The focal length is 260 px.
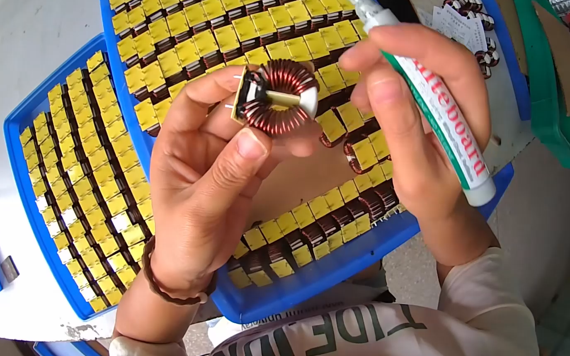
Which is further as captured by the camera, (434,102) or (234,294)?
(234,294)

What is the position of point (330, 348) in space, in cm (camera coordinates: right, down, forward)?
(4.2, 16.1, 20.0)

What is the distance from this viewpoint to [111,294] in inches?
9.28

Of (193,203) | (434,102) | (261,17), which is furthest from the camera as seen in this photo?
(261,17)

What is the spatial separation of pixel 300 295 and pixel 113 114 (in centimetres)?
27.2

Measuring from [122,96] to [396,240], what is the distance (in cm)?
30.5

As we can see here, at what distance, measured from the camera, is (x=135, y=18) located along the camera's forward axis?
0.185 meters

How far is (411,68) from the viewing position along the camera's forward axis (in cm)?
8.9

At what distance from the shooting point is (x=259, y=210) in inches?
9.48

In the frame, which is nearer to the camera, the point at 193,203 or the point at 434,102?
the point at 434,102

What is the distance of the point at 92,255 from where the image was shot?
23.2 centimetres

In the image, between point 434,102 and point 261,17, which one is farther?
point 261,17

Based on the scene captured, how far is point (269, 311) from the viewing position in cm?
22.4

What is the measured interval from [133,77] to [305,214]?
218 millimetres

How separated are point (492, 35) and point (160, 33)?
629 mm

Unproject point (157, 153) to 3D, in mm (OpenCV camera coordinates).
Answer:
(-71, -13, 130)

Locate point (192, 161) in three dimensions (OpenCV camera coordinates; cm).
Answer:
(-5.1, -0.9, 13.5)

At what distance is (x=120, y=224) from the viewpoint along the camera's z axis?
0.237 metres

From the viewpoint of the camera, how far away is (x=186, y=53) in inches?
7.74

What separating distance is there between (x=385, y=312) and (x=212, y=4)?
0.340 meters

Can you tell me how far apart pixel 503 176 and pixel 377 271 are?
23.74 inches

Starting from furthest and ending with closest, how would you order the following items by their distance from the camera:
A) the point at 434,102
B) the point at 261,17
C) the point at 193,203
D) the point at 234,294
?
1. the point at 234,294
2. the point at 261,17
3. the point at 193,203
4. the point at 434,102

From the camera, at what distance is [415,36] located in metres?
0.074
